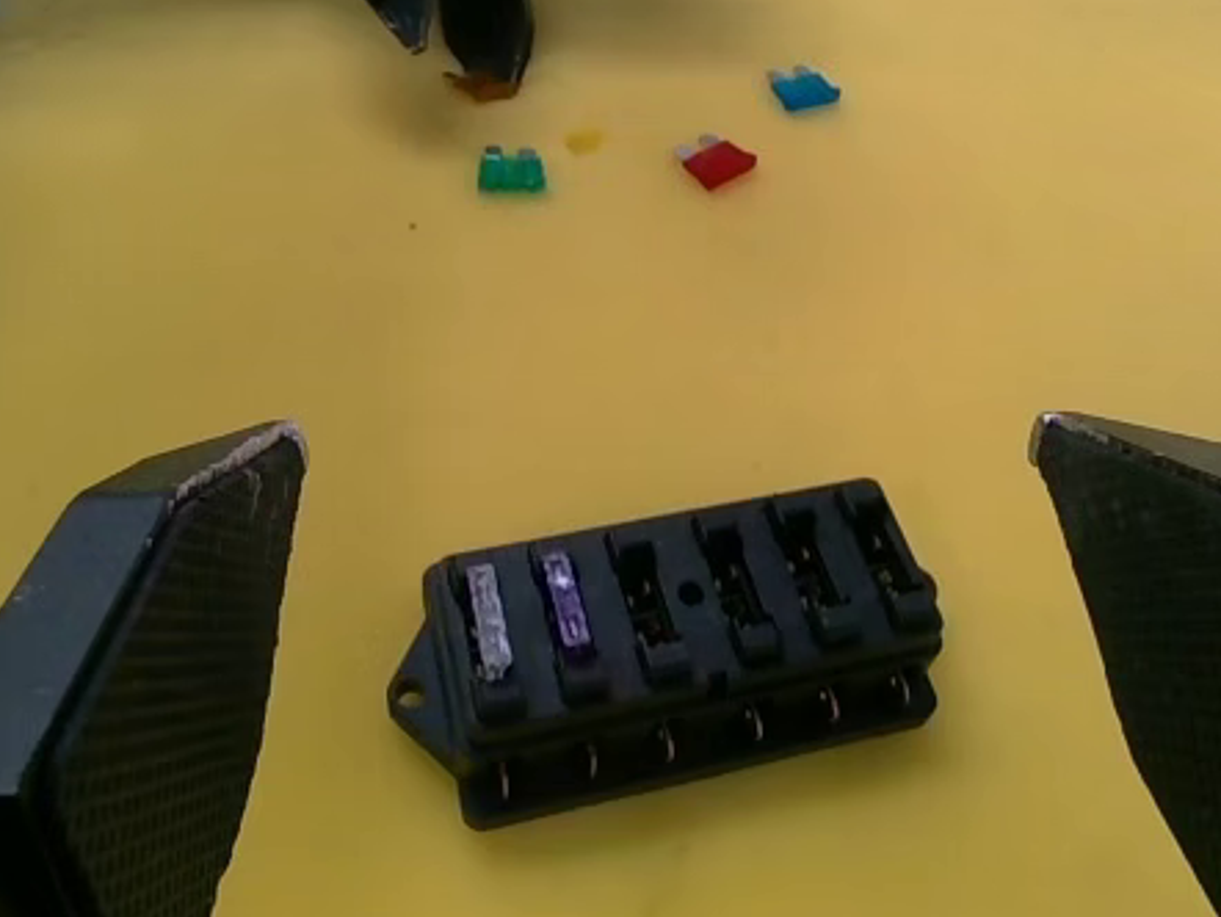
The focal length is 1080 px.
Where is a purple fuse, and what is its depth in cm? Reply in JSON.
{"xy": [559, 573], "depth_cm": 20.7}
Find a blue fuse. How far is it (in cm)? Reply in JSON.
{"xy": [805, 89], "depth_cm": 34.3}
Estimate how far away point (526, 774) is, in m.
0.198
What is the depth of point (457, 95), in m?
0.333
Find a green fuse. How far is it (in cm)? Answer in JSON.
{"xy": [504, 172], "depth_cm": 30.8}
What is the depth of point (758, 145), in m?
0.331
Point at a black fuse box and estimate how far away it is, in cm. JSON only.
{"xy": [589, 667], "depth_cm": 19.6}
